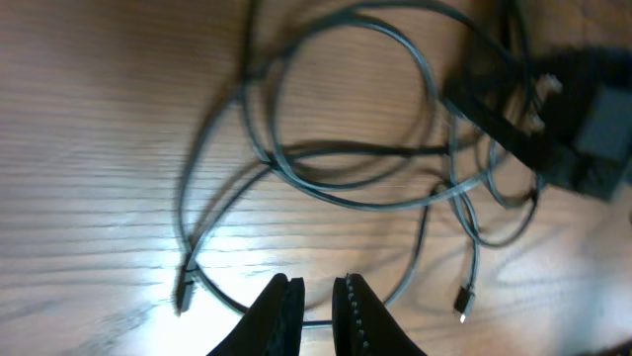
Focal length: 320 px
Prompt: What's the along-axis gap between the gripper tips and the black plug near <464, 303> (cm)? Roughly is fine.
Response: 13

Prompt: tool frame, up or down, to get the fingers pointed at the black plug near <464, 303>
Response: down

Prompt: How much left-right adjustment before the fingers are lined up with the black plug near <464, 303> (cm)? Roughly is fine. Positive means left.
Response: -13

